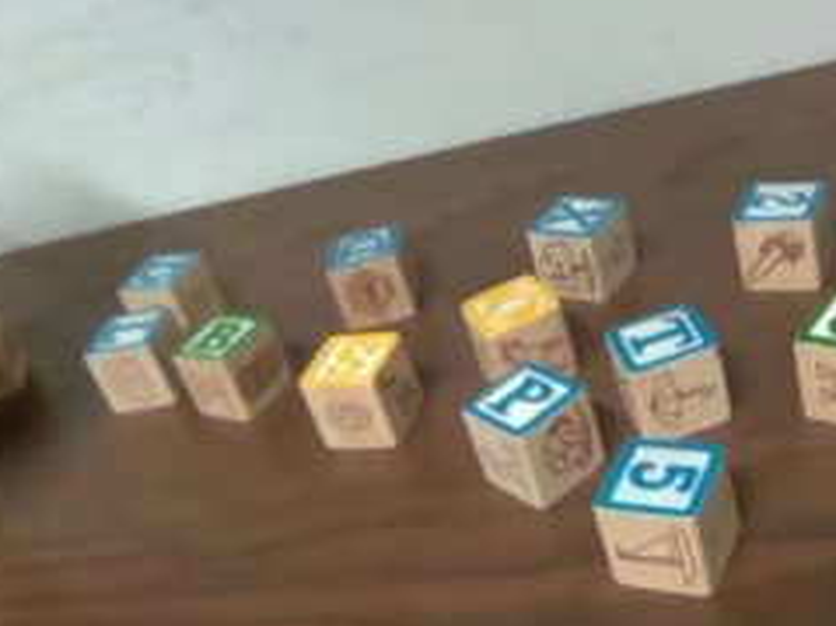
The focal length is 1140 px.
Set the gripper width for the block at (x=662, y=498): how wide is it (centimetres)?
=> 3.9
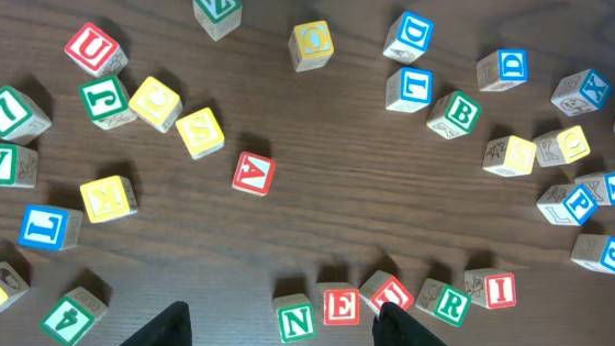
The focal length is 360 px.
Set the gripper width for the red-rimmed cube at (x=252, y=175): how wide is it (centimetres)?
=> 3.0
